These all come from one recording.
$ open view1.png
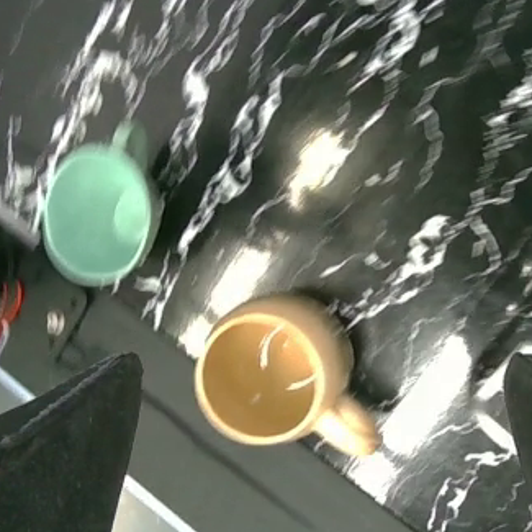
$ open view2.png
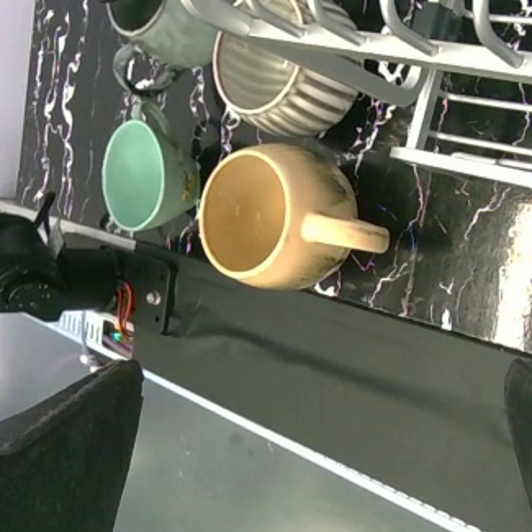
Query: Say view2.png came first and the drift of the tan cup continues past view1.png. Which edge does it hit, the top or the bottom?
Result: The bottom.
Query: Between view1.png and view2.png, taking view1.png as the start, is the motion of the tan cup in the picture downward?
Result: No.
